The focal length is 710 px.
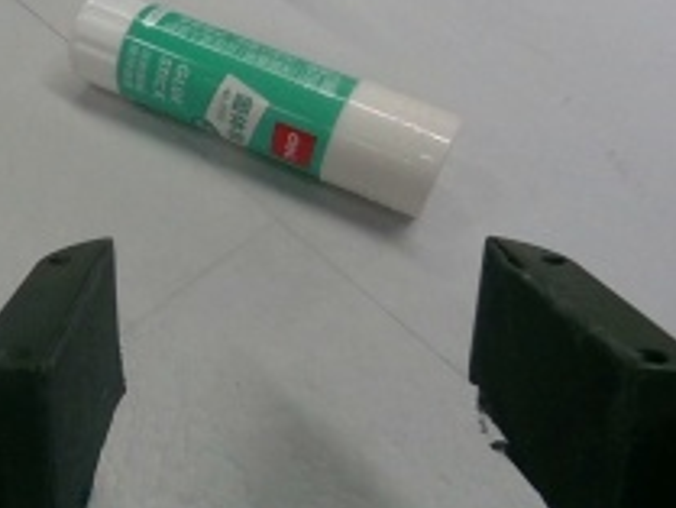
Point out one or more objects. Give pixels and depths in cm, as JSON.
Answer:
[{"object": "green-and-white glue stick", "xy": [263, 105], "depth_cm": 16.3}]

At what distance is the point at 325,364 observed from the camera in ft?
0.495

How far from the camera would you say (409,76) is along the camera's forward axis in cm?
21.1

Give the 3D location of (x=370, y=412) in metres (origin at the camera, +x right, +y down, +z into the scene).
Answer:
(0.006, 0.032, 0.147)

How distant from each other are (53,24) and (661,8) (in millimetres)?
200

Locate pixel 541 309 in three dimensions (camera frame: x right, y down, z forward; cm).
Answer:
(2.3, 0.6, 8.6)

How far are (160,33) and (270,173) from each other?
0.043m

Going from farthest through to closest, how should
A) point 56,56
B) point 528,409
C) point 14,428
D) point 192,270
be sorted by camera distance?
1. point 56,56
2. point 192,270
3. point 528,409
4. point 14,428

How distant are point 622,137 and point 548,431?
14.8 centimetres

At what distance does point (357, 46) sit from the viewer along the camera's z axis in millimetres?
215

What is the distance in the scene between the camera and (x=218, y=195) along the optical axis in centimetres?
17.2

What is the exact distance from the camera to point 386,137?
0.529 ft

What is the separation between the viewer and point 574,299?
3.31 inches

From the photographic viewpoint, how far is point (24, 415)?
0.212ft

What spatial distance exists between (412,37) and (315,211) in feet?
0.261

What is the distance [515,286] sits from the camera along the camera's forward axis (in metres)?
0.091

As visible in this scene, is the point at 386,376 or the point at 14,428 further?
the point at 386,376

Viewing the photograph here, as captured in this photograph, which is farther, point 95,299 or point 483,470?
point 483,470
